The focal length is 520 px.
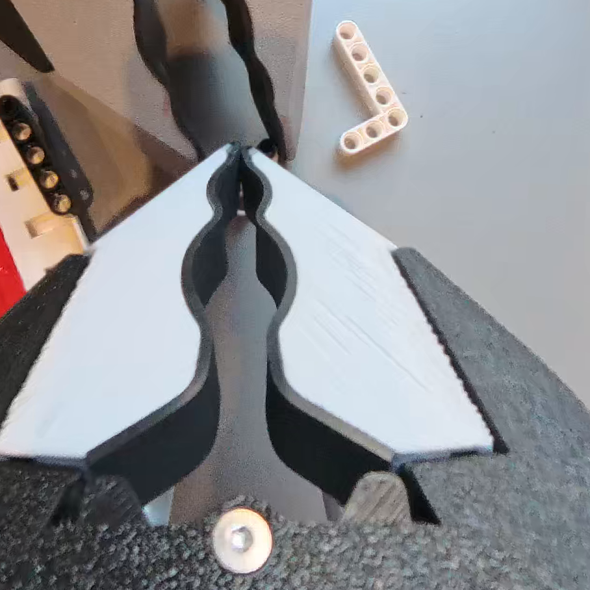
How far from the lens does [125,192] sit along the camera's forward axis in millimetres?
164

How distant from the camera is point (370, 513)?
63 millimetres

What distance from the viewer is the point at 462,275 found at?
7.01 inches

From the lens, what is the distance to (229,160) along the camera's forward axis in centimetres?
12.0

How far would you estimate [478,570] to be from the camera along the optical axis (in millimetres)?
57

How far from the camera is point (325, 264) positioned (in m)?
0.10
